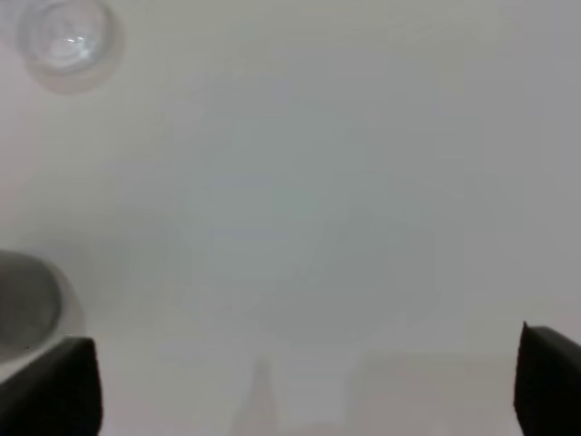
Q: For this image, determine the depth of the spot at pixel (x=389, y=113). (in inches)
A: 15.2
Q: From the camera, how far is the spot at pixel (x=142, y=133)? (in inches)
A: 14.9
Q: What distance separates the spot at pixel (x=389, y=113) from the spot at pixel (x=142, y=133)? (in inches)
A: 6.7
